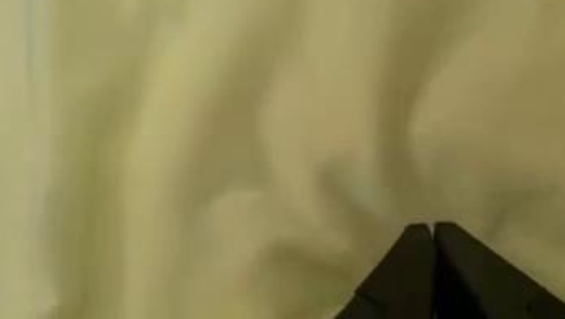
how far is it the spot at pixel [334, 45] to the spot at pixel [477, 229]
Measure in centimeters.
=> 5.3 centimeters.
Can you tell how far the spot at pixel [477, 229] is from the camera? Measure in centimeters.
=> 11.0 centimeters.
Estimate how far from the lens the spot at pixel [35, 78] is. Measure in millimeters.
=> 152 millimeters.
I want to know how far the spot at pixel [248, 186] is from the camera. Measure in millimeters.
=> 129 millimeters.
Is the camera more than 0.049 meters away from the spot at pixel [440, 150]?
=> Yes.
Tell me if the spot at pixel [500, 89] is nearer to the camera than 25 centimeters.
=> Yes.
